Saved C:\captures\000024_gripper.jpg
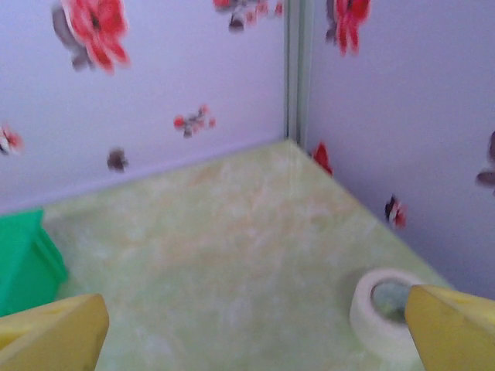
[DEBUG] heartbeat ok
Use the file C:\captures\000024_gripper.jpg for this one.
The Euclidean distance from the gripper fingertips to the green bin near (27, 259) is 27 centimeters.
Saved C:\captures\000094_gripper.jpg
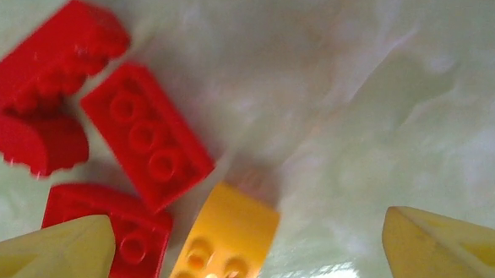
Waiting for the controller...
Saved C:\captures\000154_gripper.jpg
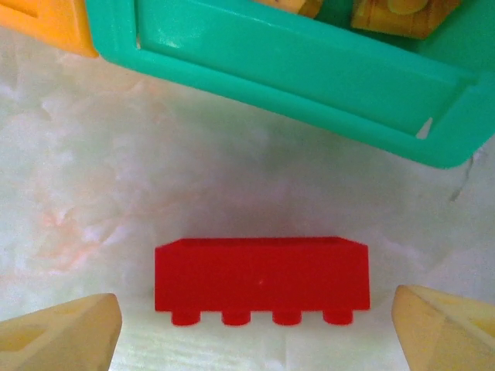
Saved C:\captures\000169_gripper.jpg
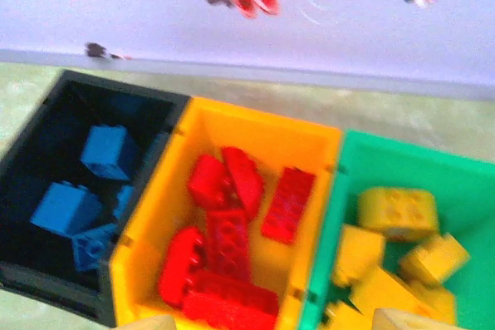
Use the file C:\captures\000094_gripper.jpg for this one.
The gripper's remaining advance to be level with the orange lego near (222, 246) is 2 centimeters.
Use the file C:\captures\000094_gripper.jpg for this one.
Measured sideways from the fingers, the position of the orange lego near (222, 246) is 1 centimeter left.
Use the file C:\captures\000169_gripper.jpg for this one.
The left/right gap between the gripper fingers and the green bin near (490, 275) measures 14 centimeters right.
